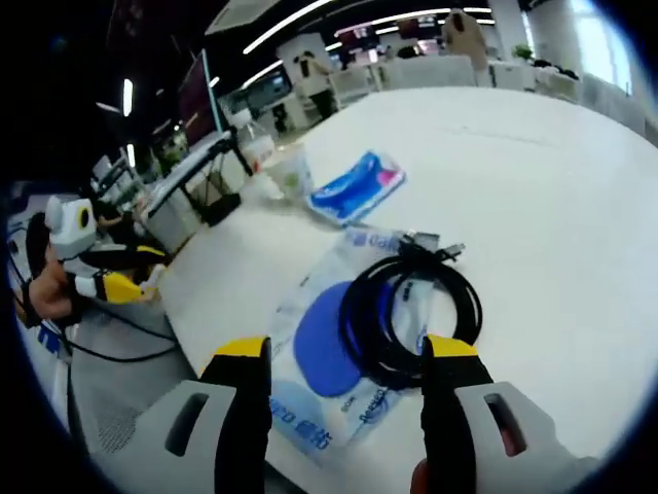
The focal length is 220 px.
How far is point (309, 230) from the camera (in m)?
0.289
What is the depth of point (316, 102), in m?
2.786
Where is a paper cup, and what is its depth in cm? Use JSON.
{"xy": [286, 167], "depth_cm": 30.3}
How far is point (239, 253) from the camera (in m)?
0.315
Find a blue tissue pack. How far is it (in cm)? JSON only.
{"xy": [348, 198], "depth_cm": 28.9}
